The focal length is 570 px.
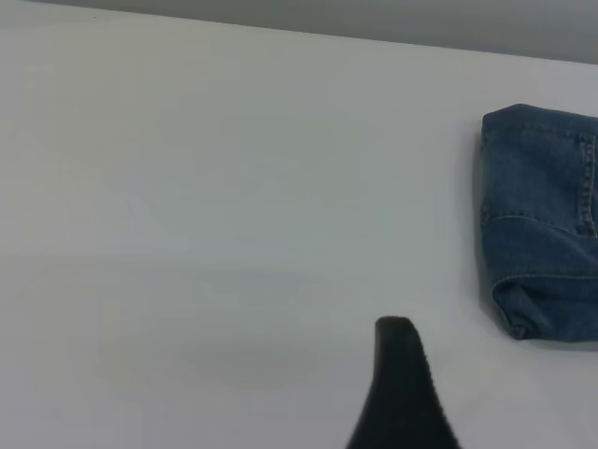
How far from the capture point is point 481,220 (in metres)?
0.500

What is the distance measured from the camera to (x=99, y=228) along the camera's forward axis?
467mm

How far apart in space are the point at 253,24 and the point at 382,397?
2.192 ft

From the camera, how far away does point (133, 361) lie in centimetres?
40.8

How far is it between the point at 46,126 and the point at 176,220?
156 millimetres

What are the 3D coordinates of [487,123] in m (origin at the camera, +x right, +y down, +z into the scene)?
(0.172, -0.102, 0.546)

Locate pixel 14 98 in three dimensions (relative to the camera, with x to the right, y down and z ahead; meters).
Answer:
(-0.269, -0.122, 0.535)

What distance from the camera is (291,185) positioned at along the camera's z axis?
1.686ft

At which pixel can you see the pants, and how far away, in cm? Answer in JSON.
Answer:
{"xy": [542, 220], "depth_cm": 49.2}

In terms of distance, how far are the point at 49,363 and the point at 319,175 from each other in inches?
10.52

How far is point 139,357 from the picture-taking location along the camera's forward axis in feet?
1.343

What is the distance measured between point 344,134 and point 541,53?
34.3cm

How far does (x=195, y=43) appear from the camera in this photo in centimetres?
60.9

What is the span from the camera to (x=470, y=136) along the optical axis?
0.576 metres

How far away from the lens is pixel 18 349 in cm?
40.2
